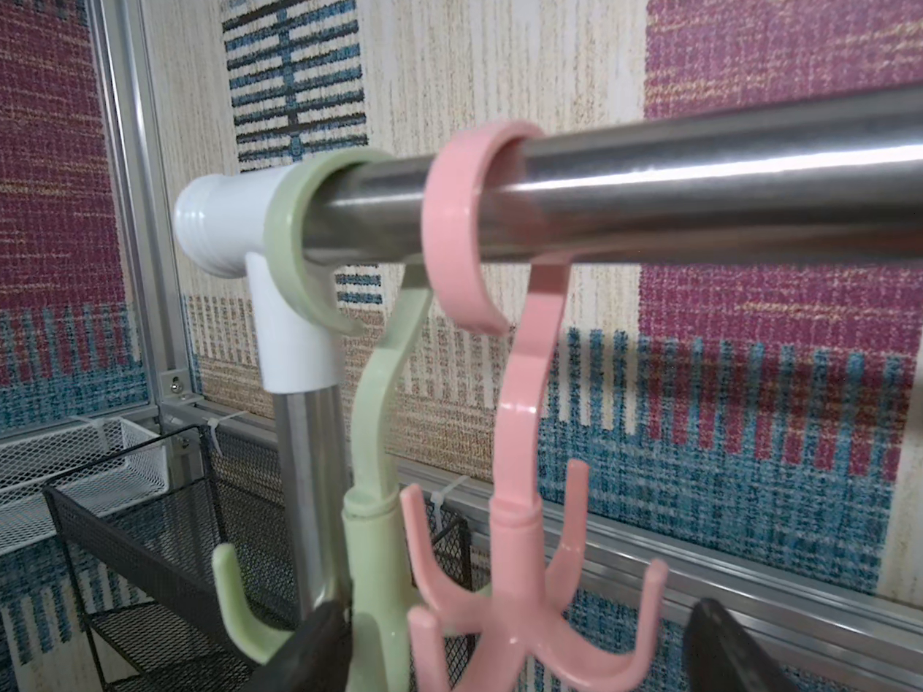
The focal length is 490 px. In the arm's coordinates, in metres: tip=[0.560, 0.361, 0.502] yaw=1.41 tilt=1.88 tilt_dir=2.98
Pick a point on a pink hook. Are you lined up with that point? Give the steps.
Pink hook: pixel (524, 526)
Spot straight below the gripper: (521, 633)
Error right in the image ~ 0.001 m
Error up in the image ~ 0.012 m
Image right, in the arm's axes = (cos(yaw), sin(yaw)) = (cos(1.41), sin(1.41)) = (0.160, 0.987)
Image up, in the arm's axes = (-sin(yaw), cos(yaw)) = (-0.987, 0.160)
Move = error right * image right + error up * image up = 0.001 * (0.160, 0.987) + 0.012 * (-0.987, 0.160) = (-0.012, 0.003) m
Goal = tip + move = (0.560, 0.361) + (-0.012, 0.003) = (0.548, 0.364) m
Length of the move = sqrt((-0.012)**2 + 0.003**2) = 0.012 m
Lined up (within 0.02 m)? 0.012 < 0.02, so yes
